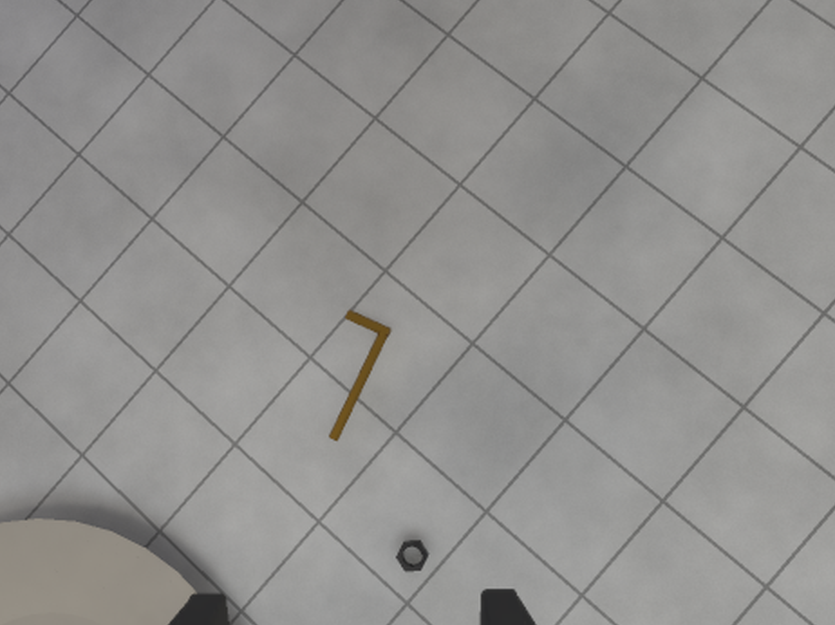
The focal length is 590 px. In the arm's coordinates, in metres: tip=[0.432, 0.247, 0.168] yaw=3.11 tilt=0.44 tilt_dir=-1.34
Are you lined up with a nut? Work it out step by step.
Nut: pixel (412, 566)
Going straight down, the gripper lands at: (414, 529)
Offset right in the picture ≈ 0.000 m
Offset up in the picture ≈ -0.016 m
Picture right, in the arm's axes = (cos(yaw), sin(yaw)) = (cos(3.11), sin(3.11)) = (-1.000, 0.032)
Picture up, in the arm's axes = (-sin(yaw), cos(yaw)) = (-0.032, -1.000)
Move = offset right × picture right + offset up × picture up = 0.000 × (-1.000, 0.032) + (-0.016) × (-0.032, -1.000) = (0.001, 0.016) m
New position = tip + move = (0.432, 0.247) + (0.001, 0.016) = (0.433, 0.263) m
Length of the move = √(0.001² + 0.016²) = 0.016 m
Lined up (within 0.02 m)? 0.016 < 0.02, so yes
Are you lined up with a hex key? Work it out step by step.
Hex key: pixel (364, 371)
Going straight down, the gripper lands at: (414, 529)
Offset right in the picture ≈ -0.023 m
Offset up in the picture ≈ 0.074 m
Picture right, in the arm's axes = (cos(yaw), sin(yaw)) = (cos(3.11), sin(3.11)) = (-1.000, 0.032)
Picture up, in the arm's axes = (-sin(yaw), cos(yaw)) = (-0.032, -1.000)
Move = offset right × picture right + offset up × picture up = -0.023 × (-1.000, 0.032) + 0.074 × (-0.032, -1.000) = (0.021, -0.075) m
New position = tip + move = (0.432, 0.247) + (0.021, -0.075) = (0.453, 0.172) m
Length of the move = √(0.021² + (-0.075)²) = 0.078 m
Lined up (within 0.02 m)? 0.078 ≥ 0.02, so no
